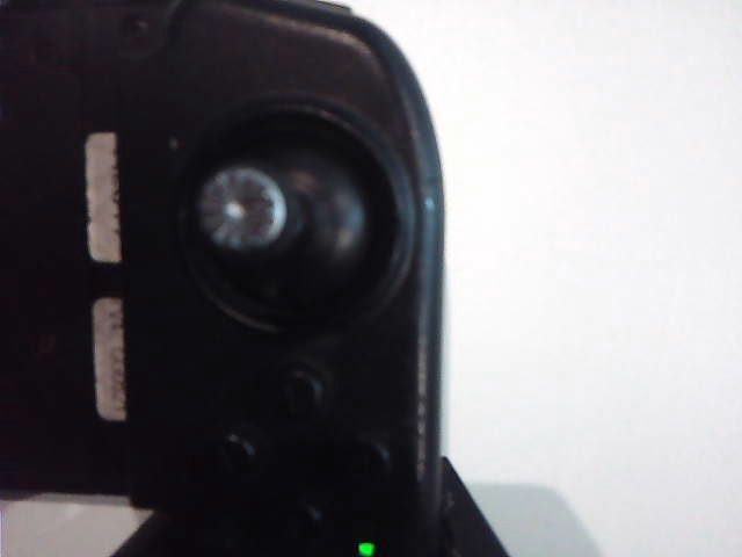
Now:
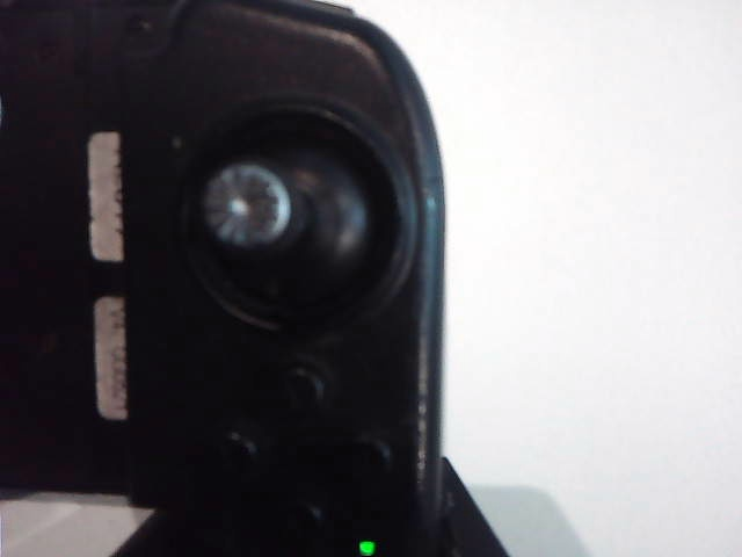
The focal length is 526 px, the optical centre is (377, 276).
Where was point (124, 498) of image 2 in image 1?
[125, 498]
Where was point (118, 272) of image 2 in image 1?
[116, 273]
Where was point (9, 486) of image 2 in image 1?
[12, 488]
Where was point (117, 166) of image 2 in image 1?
[115, 167]
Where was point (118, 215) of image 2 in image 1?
[116, 216]
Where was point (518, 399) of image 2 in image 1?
[523, 397]
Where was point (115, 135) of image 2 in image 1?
[112, 135]
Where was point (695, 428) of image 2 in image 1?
[702, 425]
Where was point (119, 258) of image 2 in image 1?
[117, 259]
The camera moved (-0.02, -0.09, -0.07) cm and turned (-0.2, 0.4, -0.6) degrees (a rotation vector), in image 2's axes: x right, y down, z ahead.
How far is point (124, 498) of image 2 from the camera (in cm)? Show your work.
Same point in image 1: (125, 498)
Lens distortion: small
With the camera's turn undone = (125, 498) rotated by (0.2, -0.4, 0.6) degrees = (119, 494)
Parallax in x = 119 - 124 = -5 px, too small to triangulate
Depth ~ 9.0 cm
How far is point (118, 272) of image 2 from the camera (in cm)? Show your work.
Same point in image 1: (116, 273)
Lens distortion: small
With the camera's turn undone = (116, 273) rotated by (0.2, -0.4, 0.6) degrees = (111, 268)
Parallax in x = 111 - 118 = -7 px, too small to triangulate
Depth ~ 8.5 cm
